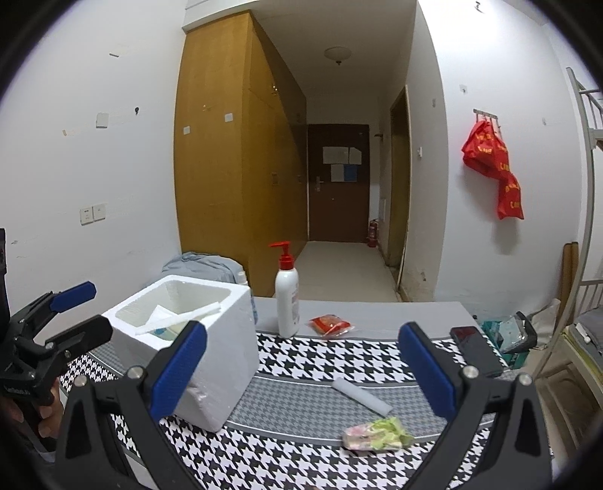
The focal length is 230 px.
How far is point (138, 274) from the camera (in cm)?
120.5
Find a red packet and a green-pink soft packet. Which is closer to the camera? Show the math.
Red packet: at (329, 325), depth ≈ 46.7 cm
Green-pink soft packet: at (377, 437), depth ≈ 21.0 cm
Compare the depths: 21.0 < 46.7
Closer to the camera: green-pink soft packet
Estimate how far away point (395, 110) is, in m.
2.079
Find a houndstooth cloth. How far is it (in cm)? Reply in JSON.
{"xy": [338, 354], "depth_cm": 41.2}
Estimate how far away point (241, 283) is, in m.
1.508
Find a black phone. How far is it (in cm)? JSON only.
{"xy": [474, 350], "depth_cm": 34.4}
